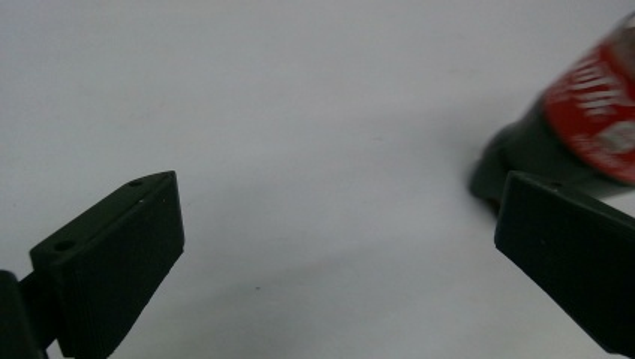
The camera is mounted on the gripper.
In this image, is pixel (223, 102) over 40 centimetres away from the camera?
no
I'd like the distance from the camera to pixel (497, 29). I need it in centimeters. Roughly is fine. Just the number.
28
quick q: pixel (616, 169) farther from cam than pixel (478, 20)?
no
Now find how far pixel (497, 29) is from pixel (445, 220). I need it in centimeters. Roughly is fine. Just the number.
21
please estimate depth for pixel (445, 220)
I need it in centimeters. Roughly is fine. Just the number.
17
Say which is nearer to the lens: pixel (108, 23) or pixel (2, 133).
pixel (2, 133)
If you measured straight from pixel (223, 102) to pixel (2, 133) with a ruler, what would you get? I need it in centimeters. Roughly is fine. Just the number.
10
